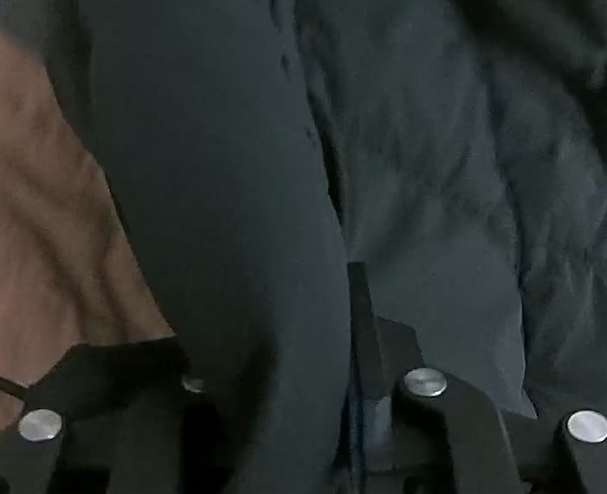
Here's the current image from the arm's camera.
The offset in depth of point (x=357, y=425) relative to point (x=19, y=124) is -0.08m.
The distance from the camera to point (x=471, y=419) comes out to 0.08m.
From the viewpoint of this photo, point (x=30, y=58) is 0.17m away.
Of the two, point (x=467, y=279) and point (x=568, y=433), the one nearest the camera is point (x=568, y=433).
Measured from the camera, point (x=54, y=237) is 0.18m away.
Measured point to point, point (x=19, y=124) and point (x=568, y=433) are 0.18m apart.
